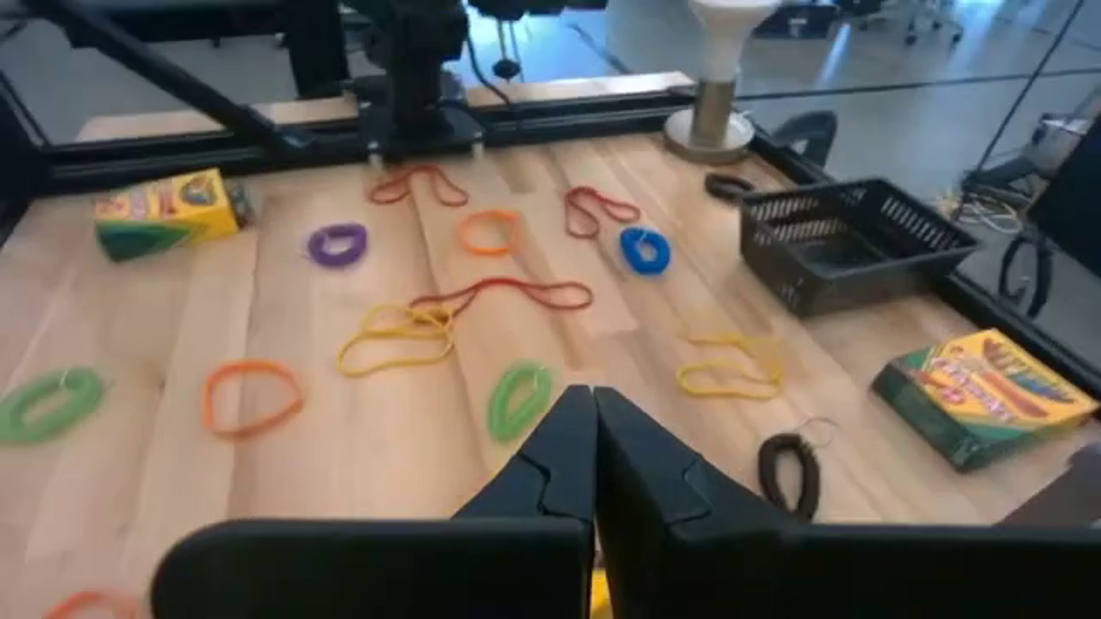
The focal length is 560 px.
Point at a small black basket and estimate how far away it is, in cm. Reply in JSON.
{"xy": [847, 243], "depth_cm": 49.9}
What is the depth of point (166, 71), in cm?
50.7
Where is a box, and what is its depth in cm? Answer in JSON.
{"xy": [984, 401], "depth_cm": 33.0}
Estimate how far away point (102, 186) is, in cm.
52.1
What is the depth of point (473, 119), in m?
0.608
